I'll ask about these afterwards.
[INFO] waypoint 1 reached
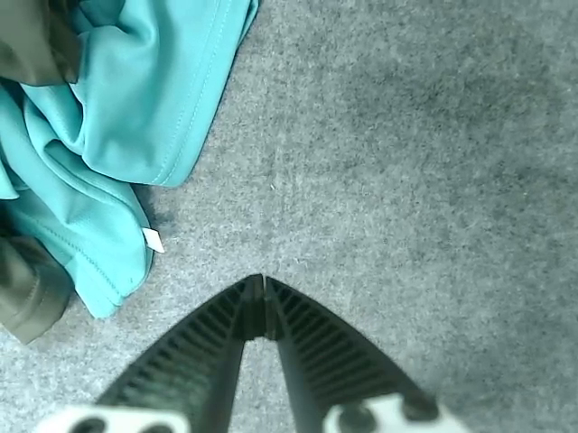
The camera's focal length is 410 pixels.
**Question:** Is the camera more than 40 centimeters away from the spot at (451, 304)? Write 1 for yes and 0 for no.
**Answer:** 0

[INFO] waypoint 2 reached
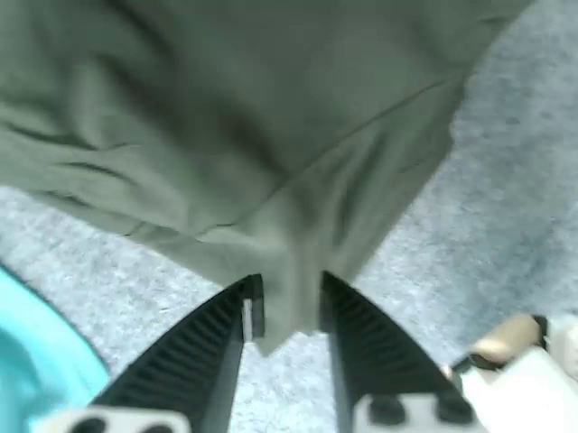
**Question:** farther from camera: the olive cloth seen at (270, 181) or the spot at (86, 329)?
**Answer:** The spot at (86, 329)

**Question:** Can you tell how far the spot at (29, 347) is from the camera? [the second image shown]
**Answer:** About 19.2 centimeters

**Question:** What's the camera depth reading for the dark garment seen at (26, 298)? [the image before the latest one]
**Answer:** About 21.5 centimeters

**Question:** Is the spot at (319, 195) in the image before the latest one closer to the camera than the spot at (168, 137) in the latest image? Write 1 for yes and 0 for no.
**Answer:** 0

